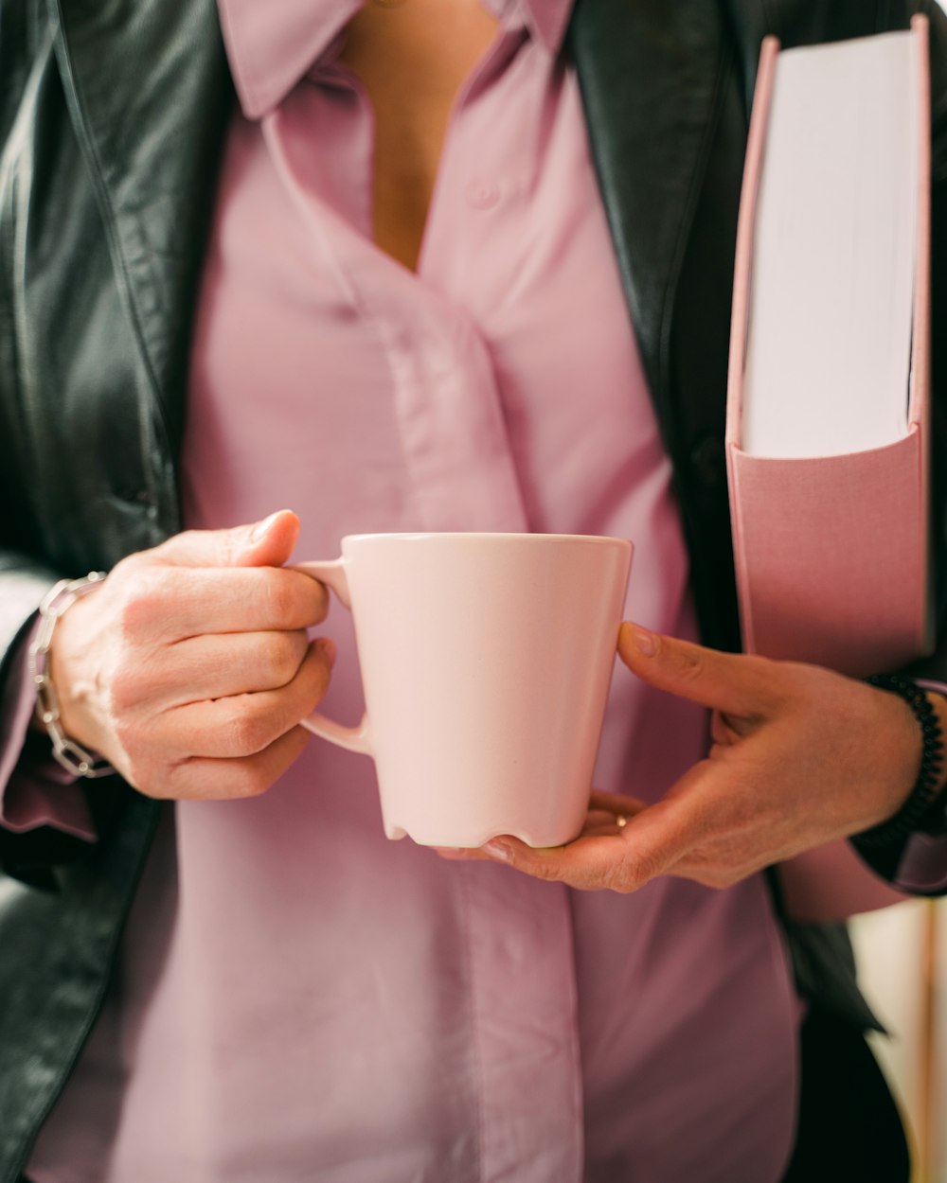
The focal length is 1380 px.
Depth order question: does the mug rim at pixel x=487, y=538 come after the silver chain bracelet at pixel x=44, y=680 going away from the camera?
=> No.
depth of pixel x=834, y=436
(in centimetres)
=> 45.0
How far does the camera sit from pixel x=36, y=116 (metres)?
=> 0.527
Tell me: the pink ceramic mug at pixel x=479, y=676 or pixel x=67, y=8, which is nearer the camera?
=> pink ceramic mug at pixel x=479, y=676
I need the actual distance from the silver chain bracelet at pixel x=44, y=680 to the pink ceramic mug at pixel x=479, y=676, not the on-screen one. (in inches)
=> 6.8
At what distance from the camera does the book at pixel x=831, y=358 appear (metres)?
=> 0.454
